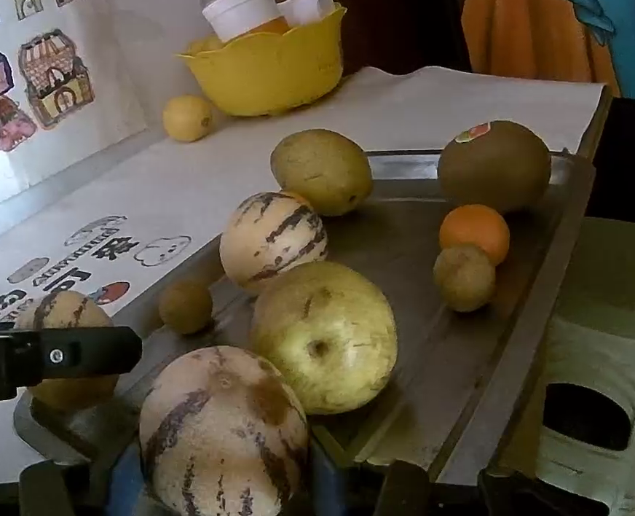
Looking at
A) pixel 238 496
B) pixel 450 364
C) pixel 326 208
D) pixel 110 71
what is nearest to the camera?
pixel 238 496

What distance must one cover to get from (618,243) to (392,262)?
1.869 ft

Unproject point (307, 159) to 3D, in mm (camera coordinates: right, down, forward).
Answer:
(-5, -60, 331)

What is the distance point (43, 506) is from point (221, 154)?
19.52 inches

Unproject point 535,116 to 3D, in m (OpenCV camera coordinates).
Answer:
(0.196, -0.127, 0.447)

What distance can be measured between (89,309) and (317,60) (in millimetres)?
450

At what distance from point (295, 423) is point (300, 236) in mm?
147

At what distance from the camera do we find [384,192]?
0.37 m

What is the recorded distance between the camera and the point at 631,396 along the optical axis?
60.6cm

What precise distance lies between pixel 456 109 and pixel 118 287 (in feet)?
1.14

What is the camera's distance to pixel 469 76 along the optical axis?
1.963 feet

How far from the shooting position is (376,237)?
31.6cm

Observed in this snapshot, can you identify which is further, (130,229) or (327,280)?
(130,229)

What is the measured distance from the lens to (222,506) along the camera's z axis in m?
0.11

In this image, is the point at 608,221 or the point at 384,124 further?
the point at 608,221

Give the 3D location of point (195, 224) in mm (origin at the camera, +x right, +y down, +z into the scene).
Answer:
(-90, -25, 398)

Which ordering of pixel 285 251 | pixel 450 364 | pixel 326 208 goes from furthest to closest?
1. pixel 326 208
2. pixel 285 251
3. pixel 450 364

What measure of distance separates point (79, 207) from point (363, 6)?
1.626 ft

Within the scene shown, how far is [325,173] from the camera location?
32.6 centimetres

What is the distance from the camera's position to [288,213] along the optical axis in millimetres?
263

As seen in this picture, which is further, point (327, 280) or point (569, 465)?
point (569, 465)

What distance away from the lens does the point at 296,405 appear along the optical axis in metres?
0.13

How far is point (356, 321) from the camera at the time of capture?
164 millimetres
